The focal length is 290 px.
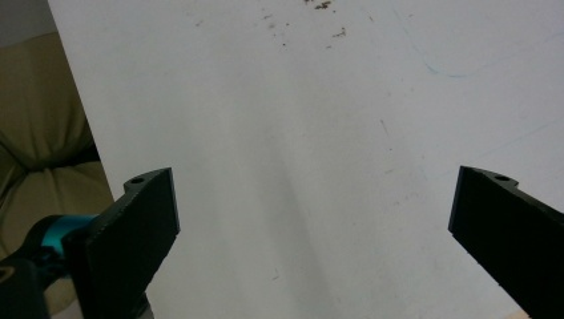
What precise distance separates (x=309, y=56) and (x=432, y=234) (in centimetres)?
18.9

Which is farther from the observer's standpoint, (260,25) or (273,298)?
(260,25)

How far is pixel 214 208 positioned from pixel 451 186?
20.3cm

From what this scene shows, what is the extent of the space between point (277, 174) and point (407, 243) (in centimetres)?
12.3

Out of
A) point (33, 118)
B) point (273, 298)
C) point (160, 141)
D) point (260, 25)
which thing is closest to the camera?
point (273, 298)

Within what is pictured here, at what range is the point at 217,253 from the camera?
23.4cm

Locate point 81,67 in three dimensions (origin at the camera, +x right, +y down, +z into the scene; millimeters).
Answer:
(-181, -83, 260)

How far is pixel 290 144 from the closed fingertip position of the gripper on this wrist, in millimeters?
141

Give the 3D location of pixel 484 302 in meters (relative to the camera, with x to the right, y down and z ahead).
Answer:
(0.165, 0.116, 0.232)

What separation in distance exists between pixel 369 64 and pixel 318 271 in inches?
7.43

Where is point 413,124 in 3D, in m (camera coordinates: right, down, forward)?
(0.117, -0.031, 0.258)

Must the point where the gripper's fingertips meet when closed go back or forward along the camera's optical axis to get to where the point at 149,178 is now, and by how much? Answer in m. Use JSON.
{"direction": "back", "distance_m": 0.027}

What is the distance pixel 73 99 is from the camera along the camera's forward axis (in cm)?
40.7

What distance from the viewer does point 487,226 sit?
0.269ft

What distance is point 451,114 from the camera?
26.0 cm

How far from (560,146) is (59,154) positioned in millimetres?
612

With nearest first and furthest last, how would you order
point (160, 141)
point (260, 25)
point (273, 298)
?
point (273, 298), point (160, 141), point (260, 25)

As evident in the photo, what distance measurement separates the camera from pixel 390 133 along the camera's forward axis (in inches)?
10.06

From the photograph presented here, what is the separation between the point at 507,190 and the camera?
7.5 centimetres

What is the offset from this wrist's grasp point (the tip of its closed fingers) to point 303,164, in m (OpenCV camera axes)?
(0.010, -0.002, 0.137)

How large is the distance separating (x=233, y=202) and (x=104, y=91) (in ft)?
0.503

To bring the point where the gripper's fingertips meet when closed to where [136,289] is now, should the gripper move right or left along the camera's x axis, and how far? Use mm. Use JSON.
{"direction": "left", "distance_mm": 46}

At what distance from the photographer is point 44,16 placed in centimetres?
63.2

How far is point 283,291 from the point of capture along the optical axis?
0.755 ft

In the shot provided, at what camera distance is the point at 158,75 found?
0.260m

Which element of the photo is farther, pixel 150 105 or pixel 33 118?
pixel 33 118

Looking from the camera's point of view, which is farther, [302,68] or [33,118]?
[33,118]
